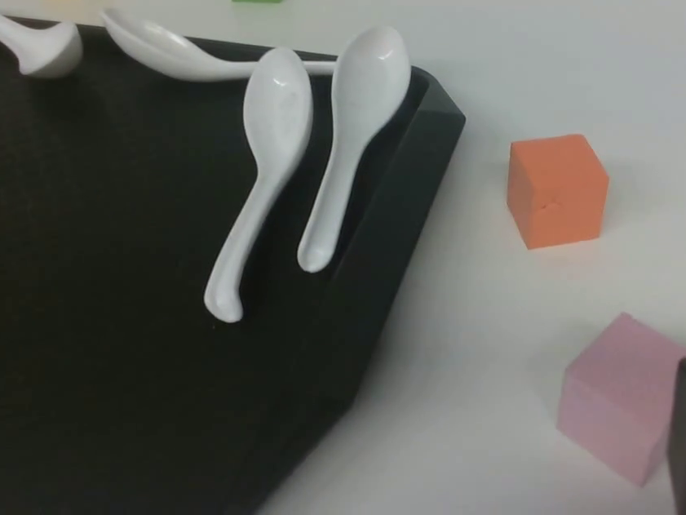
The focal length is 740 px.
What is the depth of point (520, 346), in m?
0.291
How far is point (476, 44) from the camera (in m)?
0.471
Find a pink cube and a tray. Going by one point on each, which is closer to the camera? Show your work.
Pink cube: pixel (611, 400), depth ≈ 23.0 cm
Tray: pixel (64, 255), depth ≈ 33.3 cm
Compare the depths: 23.0 < 33.3
Answer: pink cube
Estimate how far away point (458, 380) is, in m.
0.280
